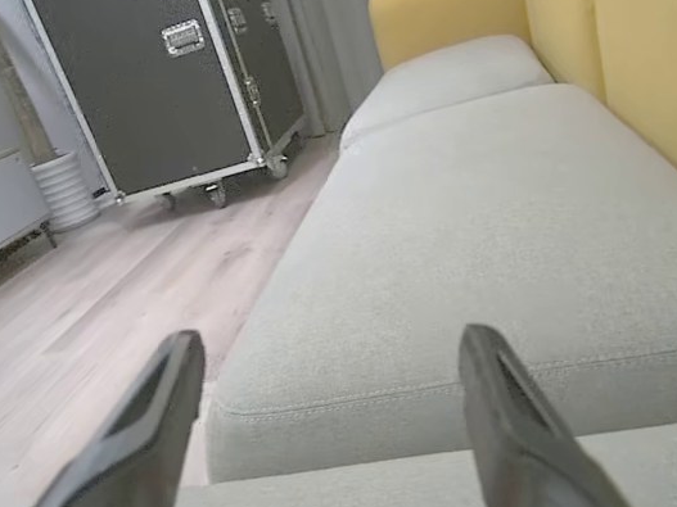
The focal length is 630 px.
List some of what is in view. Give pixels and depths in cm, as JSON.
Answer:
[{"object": "black flight case", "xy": [156, 30], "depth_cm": 251.4}]

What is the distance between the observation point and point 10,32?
3.442 metres

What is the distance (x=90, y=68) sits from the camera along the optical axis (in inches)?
102.72

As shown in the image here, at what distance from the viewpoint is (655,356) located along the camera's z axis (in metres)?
0.494

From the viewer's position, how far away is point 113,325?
6.045ft

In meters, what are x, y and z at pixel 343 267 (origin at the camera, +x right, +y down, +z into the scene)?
(0.006, 0.017, 0.747)

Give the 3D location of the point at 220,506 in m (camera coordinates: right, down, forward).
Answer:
(-0.081, 0.173, 0.420)

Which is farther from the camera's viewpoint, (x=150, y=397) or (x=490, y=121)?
(x=490, y=121)

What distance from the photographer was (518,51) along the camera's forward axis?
1.985 m

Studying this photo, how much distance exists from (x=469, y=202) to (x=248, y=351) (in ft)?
1.129

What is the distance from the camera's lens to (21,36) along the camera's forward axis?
3537 mm

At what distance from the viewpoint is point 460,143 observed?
3.635ft

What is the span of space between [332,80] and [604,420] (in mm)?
3306

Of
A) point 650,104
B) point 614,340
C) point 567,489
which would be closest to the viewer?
point 567,489

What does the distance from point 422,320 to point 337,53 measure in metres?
3.174

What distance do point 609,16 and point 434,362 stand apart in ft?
3.250

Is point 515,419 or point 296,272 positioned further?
point 296,272

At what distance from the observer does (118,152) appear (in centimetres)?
273.8
